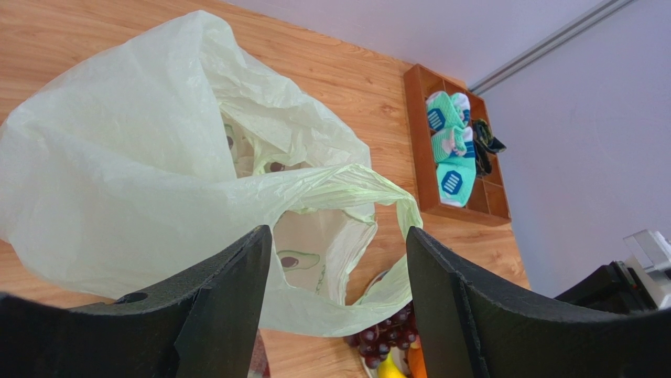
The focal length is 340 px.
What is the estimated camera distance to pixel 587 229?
2.610 feet

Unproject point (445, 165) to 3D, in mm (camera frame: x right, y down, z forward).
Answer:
(219, -56, 704)

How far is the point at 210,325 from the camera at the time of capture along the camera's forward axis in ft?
0.263

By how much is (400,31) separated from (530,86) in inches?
16.48

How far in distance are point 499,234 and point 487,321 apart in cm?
85.4

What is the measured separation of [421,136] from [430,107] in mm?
68

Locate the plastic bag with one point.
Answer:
(118,173)

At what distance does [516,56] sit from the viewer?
3.008 feet

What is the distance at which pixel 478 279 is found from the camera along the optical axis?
94 mm

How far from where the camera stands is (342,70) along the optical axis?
69.6 cm

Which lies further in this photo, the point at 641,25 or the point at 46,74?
the point at 641,25

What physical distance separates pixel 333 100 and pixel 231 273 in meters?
0.593

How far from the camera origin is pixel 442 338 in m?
0.096

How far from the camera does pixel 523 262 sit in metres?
0.899

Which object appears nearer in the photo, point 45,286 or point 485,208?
point 45,286

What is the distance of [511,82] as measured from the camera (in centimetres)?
94.4

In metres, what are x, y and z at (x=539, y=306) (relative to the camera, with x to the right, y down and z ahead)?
(0.040, 0.023, 0.068)

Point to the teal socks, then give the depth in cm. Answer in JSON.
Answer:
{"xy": [451, 161], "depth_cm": 70.9}

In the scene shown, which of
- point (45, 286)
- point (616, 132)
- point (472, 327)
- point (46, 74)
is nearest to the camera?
point (472, 327)
